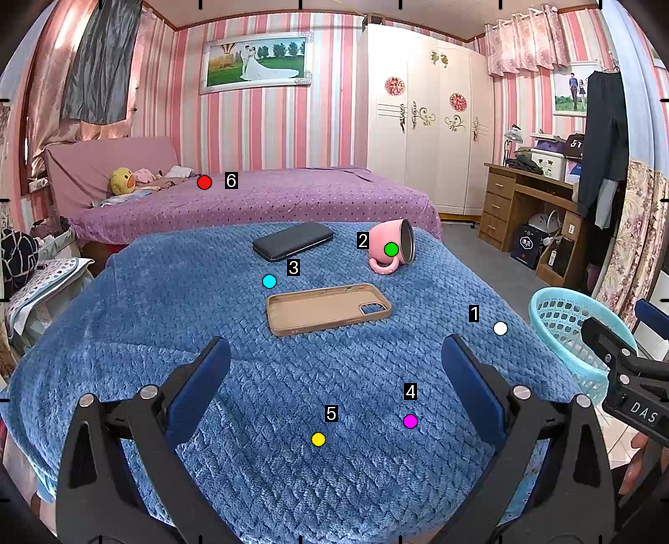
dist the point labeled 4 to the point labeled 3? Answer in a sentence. The segment joining the point labeled 4 and the point labeled 3 has a length of 27.7 cm.
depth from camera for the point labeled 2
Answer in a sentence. The point labeled 2 lies at roughly 41.1 cm from the camera.
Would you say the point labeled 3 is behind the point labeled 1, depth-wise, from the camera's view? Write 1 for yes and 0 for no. 1
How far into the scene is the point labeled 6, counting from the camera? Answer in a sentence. The point labeled 6 lies at roughly 181.7 cm from the camera.
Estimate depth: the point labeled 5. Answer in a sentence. Seen from the camera, the point labeled 5 lies at a depth of 16.2 cm.
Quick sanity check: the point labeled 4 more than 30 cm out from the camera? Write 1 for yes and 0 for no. 0
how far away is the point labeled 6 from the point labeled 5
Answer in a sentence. Measured point to point, the point labeled 5 and the point labeled 6 are 211.0 cm apart.
